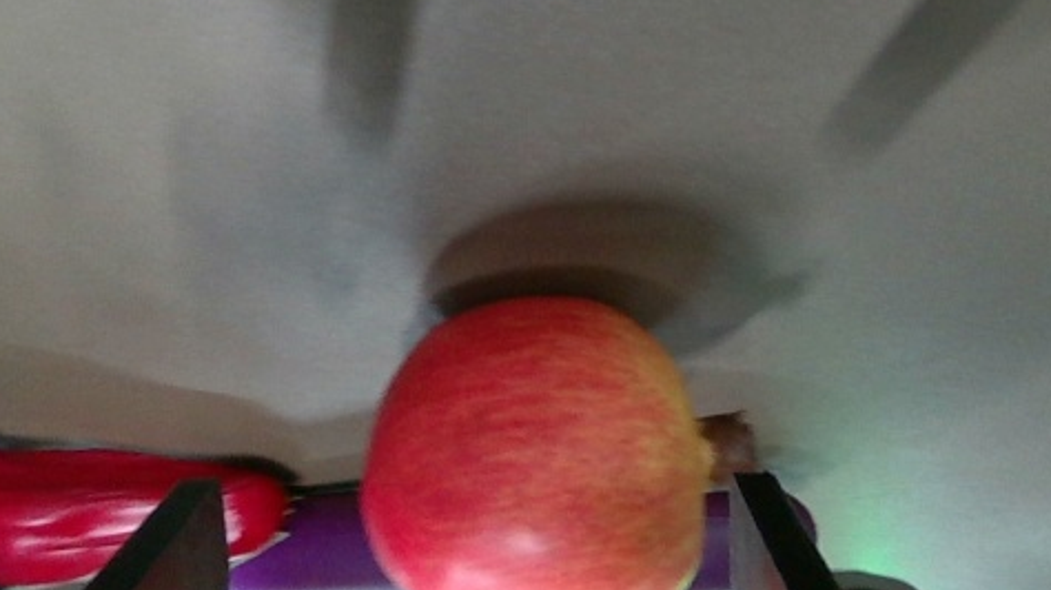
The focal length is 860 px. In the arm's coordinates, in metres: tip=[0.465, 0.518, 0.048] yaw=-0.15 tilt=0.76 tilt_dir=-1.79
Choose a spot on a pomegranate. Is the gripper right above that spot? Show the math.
Pomegranate: at (537, 466)
Spot straight below the gripper: (483, 466)
Gap right in the picture ≈ 0.010 m
Gap up in the picture ≈ 0.001 m
Picture right, in the arm's axes = (cos(yaw), sin(yaw)) = (cos(-0.15), sin(-0.15)) = (0.989, -0.149)
Picture up, in the arm's axes = (-sin(yaw), cos(yaw)) = (0.149, 0.989)
Move = gap right * picture right + gap up * picture up = 0.010 * (0.989, -0.149) + 0.001 * (0.149, 0.989) = (0.010, -0.001) m
Target = tip + move = (0.465, 0.518) + (0.010, -0.001) = (0.475, 0.517) m
Distance to move = sqrt(0.010^2 + (-0.001)^2) = 0.010 m
Lined up (within 0.02 m)? 0.010 < 0.02, so yes
